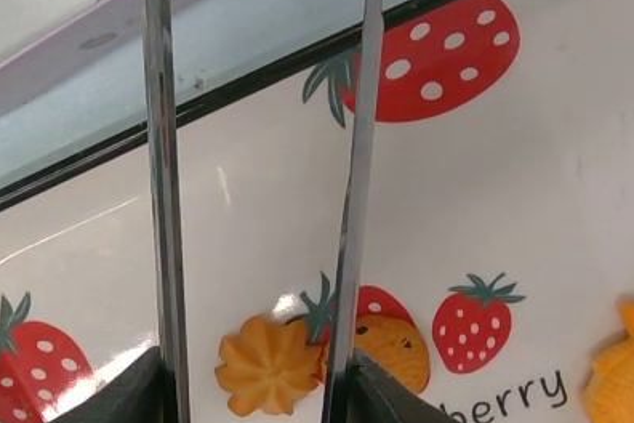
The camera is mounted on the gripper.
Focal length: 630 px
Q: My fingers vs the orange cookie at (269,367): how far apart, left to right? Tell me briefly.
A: 5 millimeters right, roughly.
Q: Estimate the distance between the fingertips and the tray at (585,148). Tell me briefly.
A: 168 millimeters in a straight line.
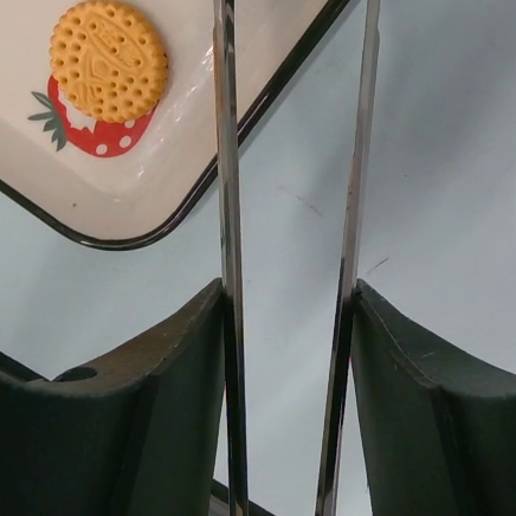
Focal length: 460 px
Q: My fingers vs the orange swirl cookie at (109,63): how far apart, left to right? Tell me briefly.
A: 74 millimeters left, roughly.
